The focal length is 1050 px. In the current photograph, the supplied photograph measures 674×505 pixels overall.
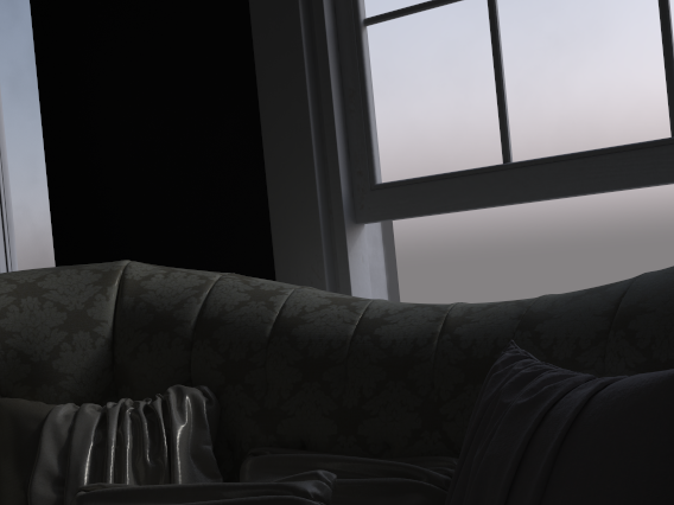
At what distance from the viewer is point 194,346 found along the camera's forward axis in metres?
2.43

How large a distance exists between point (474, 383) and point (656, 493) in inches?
24.5

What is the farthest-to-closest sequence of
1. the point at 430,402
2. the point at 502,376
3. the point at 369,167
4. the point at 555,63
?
the point at 369,167 → the point at 555,63 → the point at 430,402 → the point at 502,376

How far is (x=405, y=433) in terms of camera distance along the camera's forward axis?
2.10 metres

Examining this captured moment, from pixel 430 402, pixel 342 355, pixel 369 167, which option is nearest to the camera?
pixel 430 402

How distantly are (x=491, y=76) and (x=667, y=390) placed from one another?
1404 mm

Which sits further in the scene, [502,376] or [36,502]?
[36,502]

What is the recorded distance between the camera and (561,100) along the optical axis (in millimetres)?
2610

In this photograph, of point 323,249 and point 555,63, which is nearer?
point 555,63

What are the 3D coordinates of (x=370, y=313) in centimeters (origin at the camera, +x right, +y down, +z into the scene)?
(7, 14, 232)

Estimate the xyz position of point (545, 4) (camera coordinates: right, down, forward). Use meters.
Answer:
(0.51, -0.61, 2.63)

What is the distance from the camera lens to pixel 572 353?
6.36ft

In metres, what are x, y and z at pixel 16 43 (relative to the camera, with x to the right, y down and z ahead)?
(-1.35, -0.88, 4.40)

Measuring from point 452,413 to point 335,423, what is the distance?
0.27m

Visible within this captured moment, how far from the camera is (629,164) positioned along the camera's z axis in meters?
2.49

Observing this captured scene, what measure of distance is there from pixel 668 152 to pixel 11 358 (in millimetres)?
1587

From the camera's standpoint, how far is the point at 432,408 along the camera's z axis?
2082 millimetres

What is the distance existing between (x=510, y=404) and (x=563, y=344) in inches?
11.8

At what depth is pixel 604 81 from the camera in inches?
100

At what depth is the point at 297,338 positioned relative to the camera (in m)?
2.33

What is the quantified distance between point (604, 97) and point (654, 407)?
1.24m

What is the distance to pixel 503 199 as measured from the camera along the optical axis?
8.80ft

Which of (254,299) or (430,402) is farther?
(254,299)
